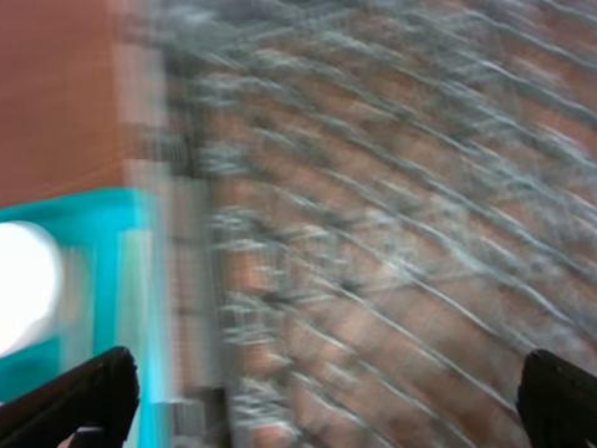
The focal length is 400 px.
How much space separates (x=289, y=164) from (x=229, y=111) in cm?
8.0

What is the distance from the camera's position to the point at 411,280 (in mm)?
316

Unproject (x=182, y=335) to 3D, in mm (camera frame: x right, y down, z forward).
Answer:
(-80, 77, 286)

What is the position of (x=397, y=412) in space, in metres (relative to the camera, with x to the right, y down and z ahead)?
(0.075, 0.143, 0.302)

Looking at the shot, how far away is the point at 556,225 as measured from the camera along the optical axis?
29.4 centimetres

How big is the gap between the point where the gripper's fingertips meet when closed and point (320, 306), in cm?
23.8

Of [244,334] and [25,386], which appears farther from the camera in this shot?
[25,386]

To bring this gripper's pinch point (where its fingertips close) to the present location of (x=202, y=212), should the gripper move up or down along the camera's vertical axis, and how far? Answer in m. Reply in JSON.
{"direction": "up", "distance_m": 0.044}

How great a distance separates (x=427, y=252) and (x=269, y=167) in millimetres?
157

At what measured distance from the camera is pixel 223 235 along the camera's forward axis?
361 millimetres

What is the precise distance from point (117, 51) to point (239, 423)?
0.401 m

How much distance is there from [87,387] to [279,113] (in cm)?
32.6

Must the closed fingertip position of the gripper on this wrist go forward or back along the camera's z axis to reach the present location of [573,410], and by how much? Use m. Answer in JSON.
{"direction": "back", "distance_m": 0.023}

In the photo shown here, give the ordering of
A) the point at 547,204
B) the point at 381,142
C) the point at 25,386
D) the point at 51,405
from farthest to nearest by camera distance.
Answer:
1. the point at 25,386
2. the point at 381,142
3. the point at 547,204
4. the point at 51,405

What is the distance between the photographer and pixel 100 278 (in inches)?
15.65

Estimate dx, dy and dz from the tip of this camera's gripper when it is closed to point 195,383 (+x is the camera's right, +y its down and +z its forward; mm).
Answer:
(-76, 74, 185)

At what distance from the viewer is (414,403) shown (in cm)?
30.0

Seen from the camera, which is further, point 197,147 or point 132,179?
point 132,179

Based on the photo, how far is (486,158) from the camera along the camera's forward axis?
0.318 m

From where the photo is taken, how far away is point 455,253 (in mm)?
310

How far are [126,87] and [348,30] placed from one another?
0.243m

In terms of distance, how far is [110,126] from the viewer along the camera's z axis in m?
0.436

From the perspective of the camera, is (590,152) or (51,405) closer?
(51,405)

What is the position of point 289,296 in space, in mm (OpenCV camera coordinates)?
(-7, 60, 338)

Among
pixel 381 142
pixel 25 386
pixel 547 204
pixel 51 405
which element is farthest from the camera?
pixel 25 386

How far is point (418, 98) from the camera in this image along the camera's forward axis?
344mm

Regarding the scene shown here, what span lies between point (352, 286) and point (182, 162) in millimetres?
173
